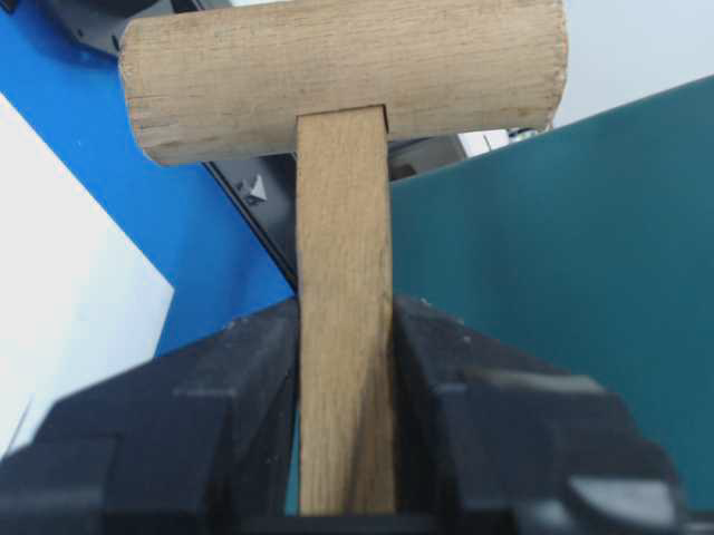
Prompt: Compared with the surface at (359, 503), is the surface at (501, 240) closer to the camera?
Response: no

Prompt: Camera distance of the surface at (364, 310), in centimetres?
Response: 14.7 cm or so.

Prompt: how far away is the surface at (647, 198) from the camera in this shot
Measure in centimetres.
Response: 57.8 cm.

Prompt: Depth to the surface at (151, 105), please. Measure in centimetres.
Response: It's about 17.1 cm away.

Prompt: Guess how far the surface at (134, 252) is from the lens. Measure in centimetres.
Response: The camera is 50.0 cm from the surface at (134, 252).

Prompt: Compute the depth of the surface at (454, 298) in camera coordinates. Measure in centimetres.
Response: The camera is 60.5 cm from the surface at (454, 298).

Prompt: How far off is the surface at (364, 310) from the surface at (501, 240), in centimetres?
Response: I'd say 49.3 cm.

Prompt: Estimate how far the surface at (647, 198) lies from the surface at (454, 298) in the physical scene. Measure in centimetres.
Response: That's roughly 17.2 cm.

